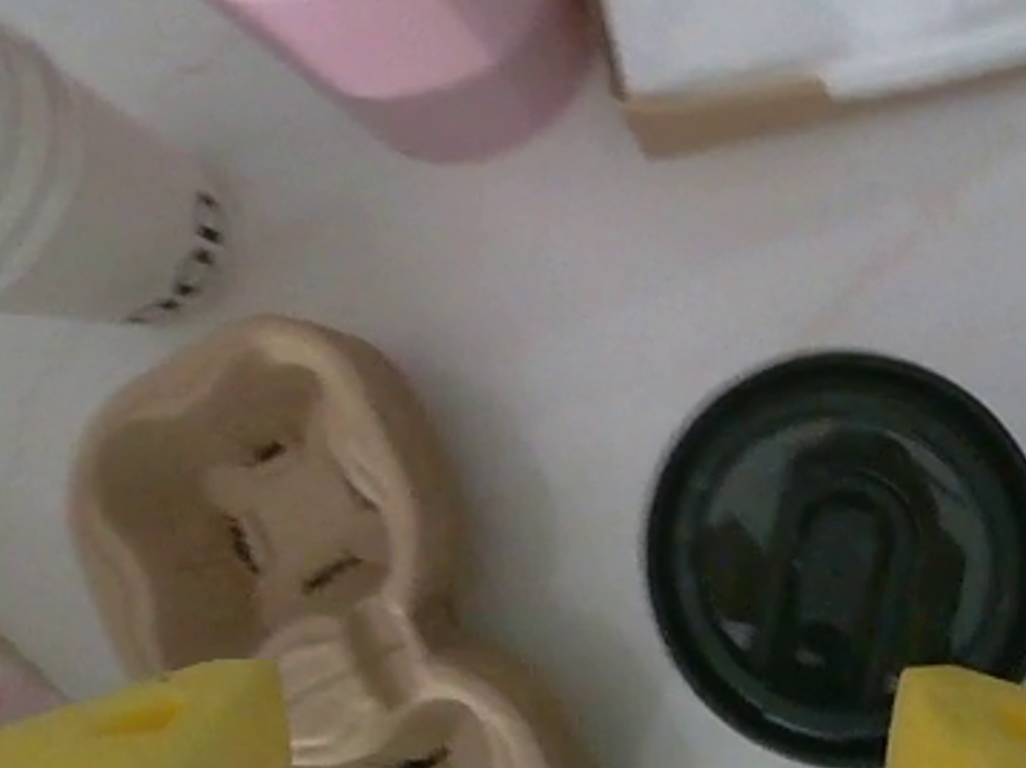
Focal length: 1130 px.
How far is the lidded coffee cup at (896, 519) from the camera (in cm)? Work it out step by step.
Real size ≈ 8.7 cm
Endpoints: (674, 658), (1017, 445)
Apparent size = √((1017 - 674)² + (658 - 445)²) = 404 px
Distance = focal length × real size / apparent size = 1130 × 8.7 / 404 = 24.3 cm
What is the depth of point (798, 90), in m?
0.337
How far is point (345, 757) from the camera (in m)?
0.302
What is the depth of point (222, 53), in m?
0.439
